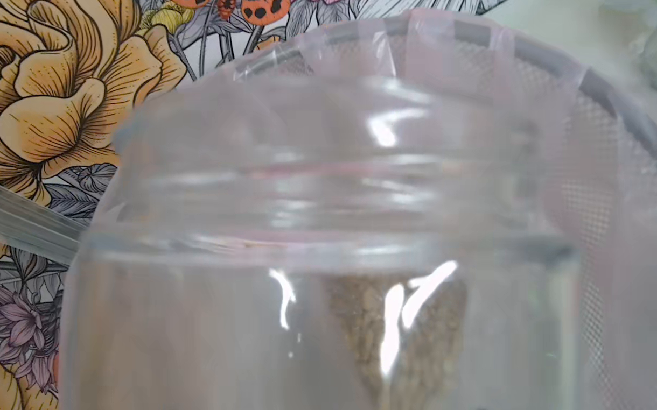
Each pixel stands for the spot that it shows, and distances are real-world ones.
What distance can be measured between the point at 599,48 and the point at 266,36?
1.394 ft

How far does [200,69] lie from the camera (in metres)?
0.411

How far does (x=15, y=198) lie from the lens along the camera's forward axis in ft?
1.359

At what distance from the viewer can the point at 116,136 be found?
218mm

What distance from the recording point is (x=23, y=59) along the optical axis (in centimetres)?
32.8

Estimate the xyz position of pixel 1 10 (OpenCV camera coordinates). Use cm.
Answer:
(-25.9, -14.3, 29.8)

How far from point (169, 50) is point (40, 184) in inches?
8.61

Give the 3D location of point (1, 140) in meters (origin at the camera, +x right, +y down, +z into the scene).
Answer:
(-0.329, -0.060, 0.368)

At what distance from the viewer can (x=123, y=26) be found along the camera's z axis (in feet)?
1.137

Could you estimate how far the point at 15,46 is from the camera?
319 millimetres

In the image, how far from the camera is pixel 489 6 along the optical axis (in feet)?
1.821

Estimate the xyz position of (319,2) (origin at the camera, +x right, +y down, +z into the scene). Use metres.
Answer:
(-0.010, -0.209, 0.420)

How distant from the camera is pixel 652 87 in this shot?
0.445 metres

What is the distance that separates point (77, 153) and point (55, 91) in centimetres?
7.8

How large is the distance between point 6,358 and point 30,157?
0.639 ft

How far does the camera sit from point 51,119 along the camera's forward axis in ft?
1.238

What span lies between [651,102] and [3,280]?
75.0 centimetres
